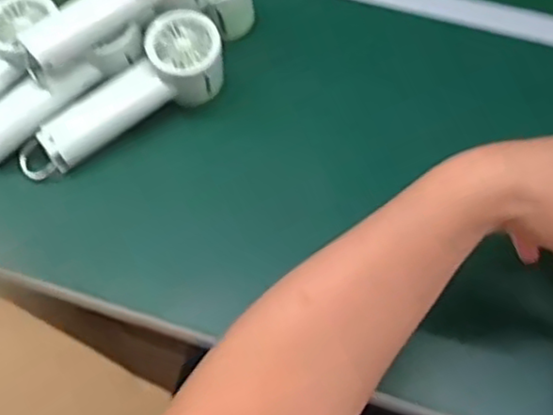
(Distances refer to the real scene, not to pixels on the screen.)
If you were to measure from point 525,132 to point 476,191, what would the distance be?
16.2 cm

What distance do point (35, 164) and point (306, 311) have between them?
0.958 ft

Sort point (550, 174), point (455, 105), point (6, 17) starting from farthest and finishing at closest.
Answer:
1. point (6, 17)
2. point (455, 105)
3. point (550, 174)

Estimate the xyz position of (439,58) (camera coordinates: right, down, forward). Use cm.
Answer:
(13.9, -12.6, 53.6)

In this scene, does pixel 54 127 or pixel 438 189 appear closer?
pixel 438 189

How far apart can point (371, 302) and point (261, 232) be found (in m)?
0.211

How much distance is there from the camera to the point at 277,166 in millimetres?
575

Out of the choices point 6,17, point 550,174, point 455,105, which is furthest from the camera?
point 6,17

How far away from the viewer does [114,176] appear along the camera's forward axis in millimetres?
574

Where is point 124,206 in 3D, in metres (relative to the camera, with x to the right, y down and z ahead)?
(-0.132, -0.002, 0.577)

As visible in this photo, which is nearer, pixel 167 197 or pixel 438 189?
pixel 438 189

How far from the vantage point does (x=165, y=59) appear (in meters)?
0.553

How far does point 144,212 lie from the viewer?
58.1cm

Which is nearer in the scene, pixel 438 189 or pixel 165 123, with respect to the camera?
pixel 438 189

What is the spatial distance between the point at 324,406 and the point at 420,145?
0.760 ft

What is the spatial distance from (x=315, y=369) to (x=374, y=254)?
0.073 meters

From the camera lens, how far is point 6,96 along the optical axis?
1.827 ft

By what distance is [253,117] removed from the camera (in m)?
0.575

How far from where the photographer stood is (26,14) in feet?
1.879

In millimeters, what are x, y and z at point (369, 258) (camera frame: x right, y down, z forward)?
(55, 29, 390)

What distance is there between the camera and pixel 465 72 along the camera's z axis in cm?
52.9

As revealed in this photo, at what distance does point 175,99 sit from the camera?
58.3cm

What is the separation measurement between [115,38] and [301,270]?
30.0 centimetres
